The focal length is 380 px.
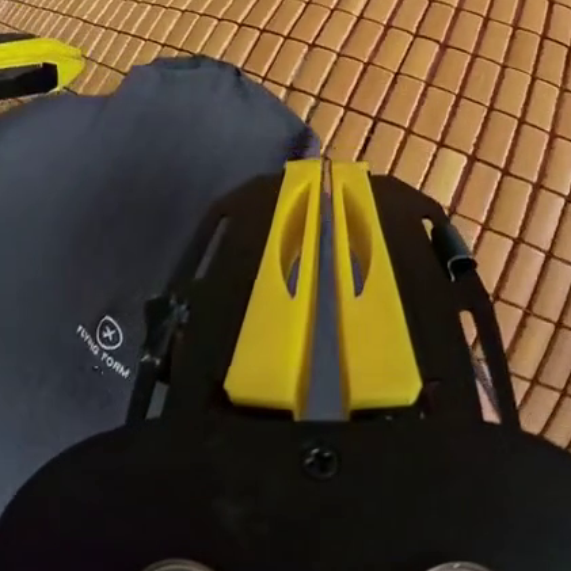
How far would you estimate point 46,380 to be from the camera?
29.6 centimetres

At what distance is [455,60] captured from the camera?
8.04 inches

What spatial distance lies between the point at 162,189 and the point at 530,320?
260 mm

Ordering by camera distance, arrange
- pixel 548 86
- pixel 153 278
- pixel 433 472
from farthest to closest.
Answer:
1. pixel 153 278
2. pixel 548 86
3. pixel 433 472

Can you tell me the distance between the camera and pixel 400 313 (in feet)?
0.243

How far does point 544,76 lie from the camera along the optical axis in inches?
7.33

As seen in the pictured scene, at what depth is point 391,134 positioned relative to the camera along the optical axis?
0.218m

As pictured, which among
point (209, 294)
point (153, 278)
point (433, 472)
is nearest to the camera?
point (433, 472)

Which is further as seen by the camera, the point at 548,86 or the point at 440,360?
the point at 548,86

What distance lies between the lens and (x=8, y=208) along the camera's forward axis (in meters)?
0.320

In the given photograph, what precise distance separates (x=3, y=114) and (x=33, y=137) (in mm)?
77

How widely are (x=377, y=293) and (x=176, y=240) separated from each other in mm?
210

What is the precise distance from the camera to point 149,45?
27.6 centimetres

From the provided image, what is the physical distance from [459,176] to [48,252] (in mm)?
329

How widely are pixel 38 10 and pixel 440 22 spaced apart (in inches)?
18.40

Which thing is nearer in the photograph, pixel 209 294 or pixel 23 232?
pixel 209 294

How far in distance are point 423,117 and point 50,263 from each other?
1.041 feet

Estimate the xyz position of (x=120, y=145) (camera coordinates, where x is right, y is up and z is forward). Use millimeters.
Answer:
(-136, 104, 277)

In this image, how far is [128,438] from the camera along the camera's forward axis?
57 mm

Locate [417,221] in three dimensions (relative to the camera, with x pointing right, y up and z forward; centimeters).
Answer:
(3.2, 1.4, 8.8)

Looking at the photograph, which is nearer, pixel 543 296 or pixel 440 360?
pixel 440 360

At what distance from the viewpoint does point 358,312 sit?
0.075 meters

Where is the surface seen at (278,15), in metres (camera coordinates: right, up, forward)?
(-0.009, 0.201, 0.238)
